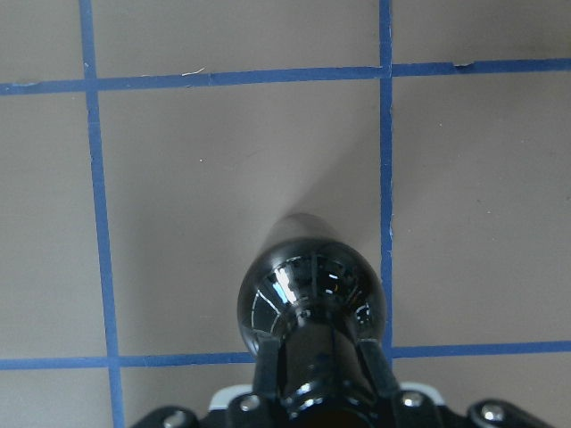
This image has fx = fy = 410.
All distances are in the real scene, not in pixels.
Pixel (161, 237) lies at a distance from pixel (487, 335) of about 29.5 centimetres.
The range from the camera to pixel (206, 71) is 33.6 centimetres.
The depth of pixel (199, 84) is 33.8 centimetres.
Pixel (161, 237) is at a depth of 35.2 centimetres.
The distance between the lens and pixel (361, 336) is 18.1 centimetres.
